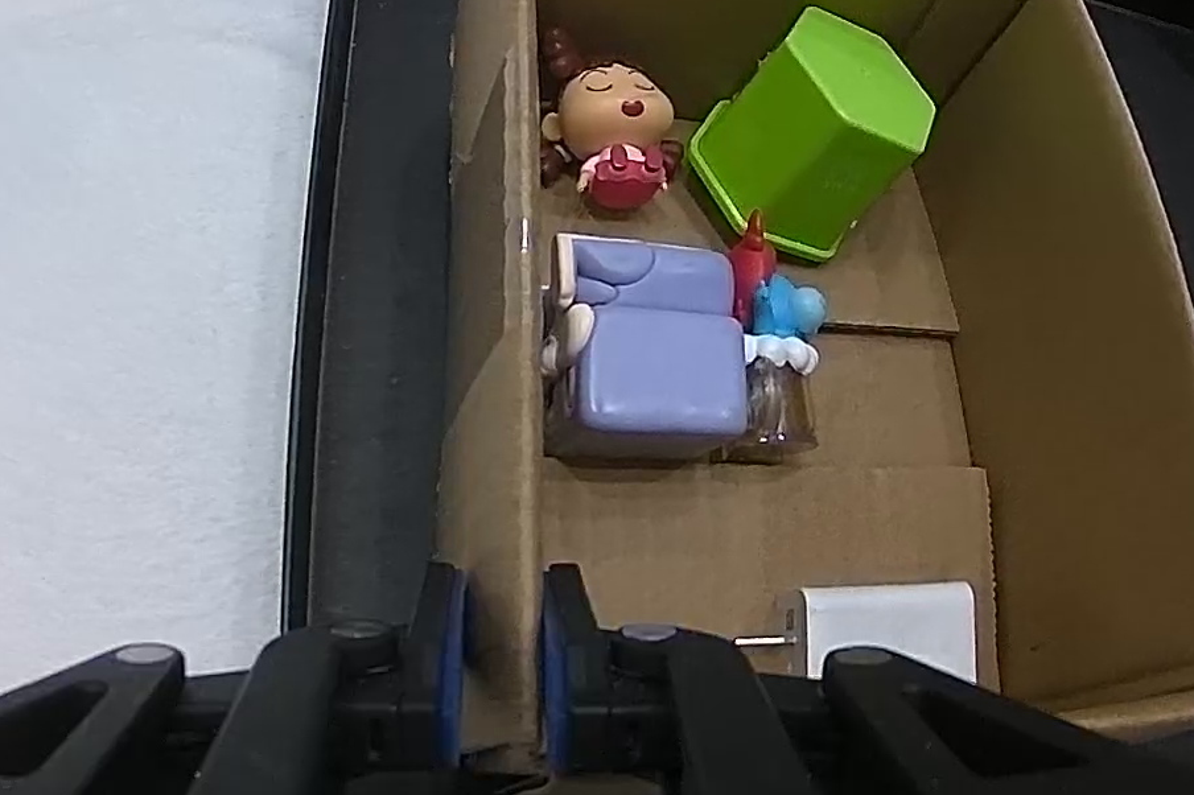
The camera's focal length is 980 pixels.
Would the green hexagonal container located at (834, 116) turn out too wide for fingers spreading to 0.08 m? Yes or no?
no

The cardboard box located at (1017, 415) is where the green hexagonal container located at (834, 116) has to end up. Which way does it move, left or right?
right

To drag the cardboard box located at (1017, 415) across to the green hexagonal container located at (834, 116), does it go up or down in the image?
up

